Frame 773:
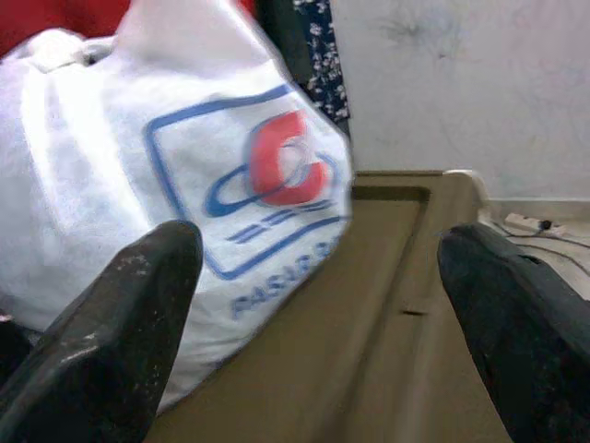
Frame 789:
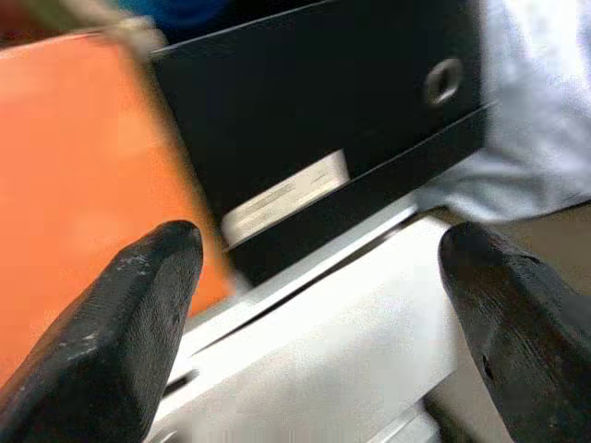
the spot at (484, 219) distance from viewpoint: 0.287 meters
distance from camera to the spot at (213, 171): 0.189 meters
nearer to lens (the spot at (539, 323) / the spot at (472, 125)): The spot at (539, 323)
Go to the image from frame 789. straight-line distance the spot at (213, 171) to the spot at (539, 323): 0.158 meters
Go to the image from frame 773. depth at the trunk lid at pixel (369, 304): 0.254 meters
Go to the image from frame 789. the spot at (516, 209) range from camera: 0.277 meters
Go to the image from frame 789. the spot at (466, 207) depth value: 0.295 meters
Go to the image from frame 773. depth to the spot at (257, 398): 0.217 meters
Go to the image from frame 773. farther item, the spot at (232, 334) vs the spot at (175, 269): The spot at (232, 334)
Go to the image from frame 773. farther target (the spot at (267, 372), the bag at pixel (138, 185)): The spot at (267, 372)
